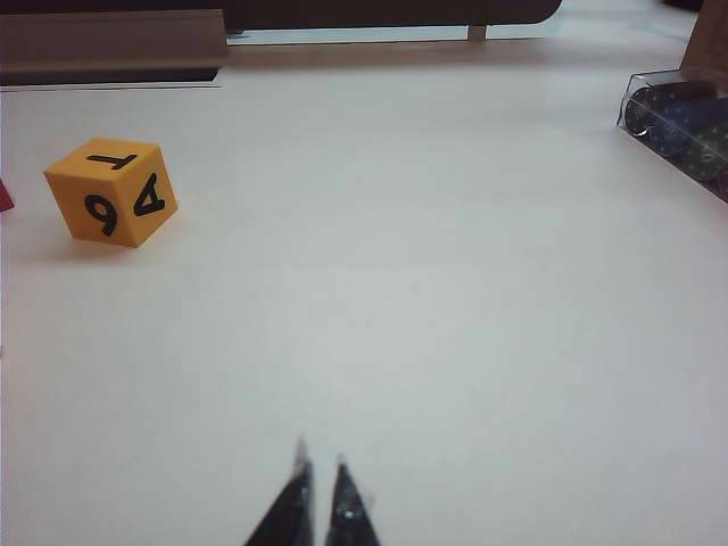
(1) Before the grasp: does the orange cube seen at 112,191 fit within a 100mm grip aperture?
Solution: Yes.
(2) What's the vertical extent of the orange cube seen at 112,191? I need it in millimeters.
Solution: It's 50mm tall.
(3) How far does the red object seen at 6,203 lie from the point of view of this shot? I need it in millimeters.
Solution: It's about 379mm away.
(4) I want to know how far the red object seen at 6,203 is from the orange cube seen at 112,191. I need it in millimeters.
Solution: Looks like 126mm.
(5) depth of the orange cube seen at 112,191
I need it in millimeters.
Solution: Roughly 315mm.
